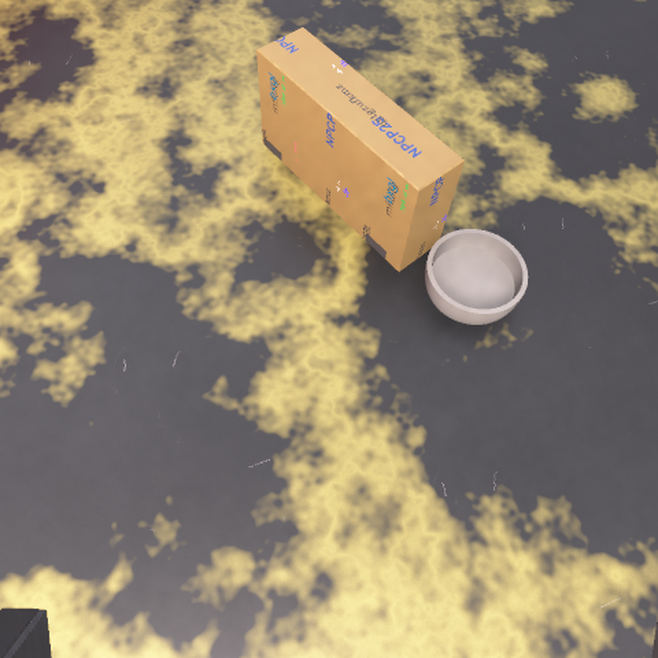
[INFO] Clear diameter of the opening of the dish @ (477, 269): 0.048 meters
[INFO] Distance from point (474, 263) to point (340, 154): 0.095 meters
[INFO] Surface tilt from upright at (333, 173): 0°
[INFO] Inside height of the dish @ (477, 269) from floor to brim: 0.012 meters
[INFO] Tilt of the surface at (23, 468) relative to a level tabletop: 0°
